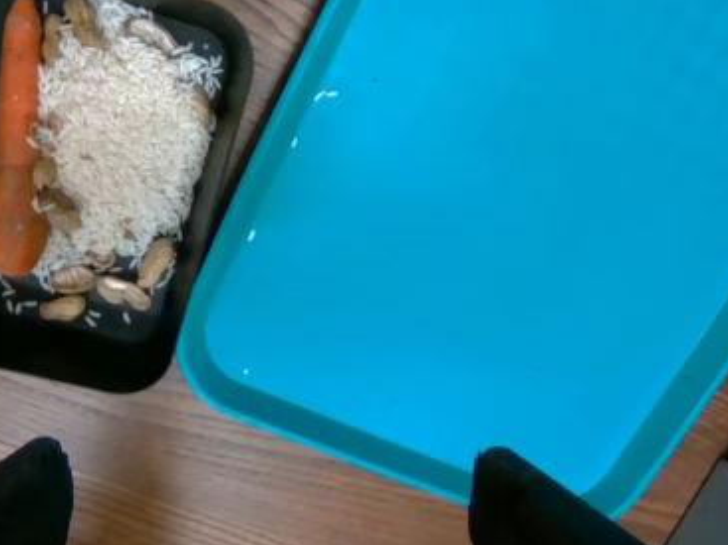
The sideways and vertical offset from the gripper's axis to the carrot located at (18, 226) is 11.6 cm left and 5.0 cm down.
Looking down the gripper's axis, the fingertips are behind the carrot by 19.7 cm.
